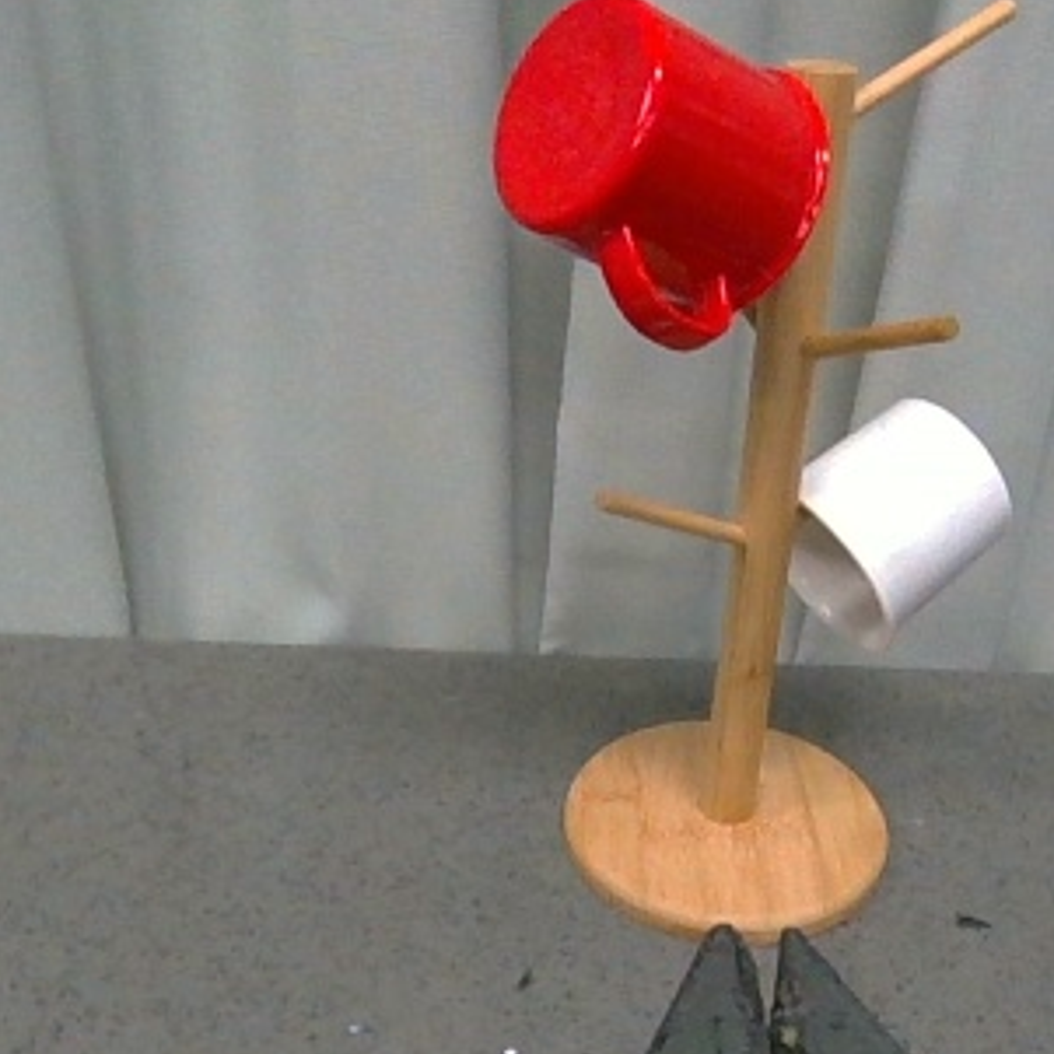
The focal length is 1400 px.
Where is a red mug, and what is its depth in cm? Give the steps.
Location: (660, 155)
Endpoints: (502, 101), (802, 244)
Size in pixels = √((802 - 502)² + (244 - 101)²) = 332 px
Real size ≈ 9.4 cm
Distance from the camera = focal length × real size / size in pixels = 1400 × 9.4 / 332 = 39.6 cm
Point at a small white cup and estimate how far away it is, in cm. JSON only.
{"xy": [901, 512], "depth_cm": 49.0}
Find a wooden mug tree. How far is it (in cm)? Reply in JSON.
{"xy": [726, 807], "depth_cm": 56.0}
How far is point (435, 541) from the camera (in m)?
0.652
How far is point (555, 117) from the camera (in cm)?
38.0
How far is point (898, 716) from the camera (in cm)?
66.1
